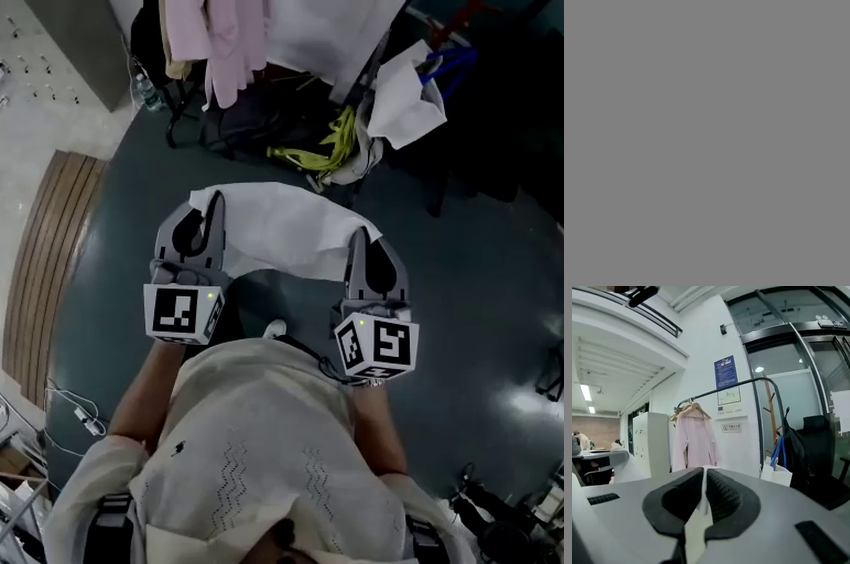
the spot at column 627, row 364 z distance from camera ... 1.36m
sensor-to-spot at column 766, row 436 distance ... 1.28m
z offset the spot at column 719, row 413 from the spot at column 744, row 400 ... 0.17m
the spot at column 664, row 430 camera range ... 1.71m
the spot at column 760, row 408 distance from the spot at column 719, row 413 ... 0.61m
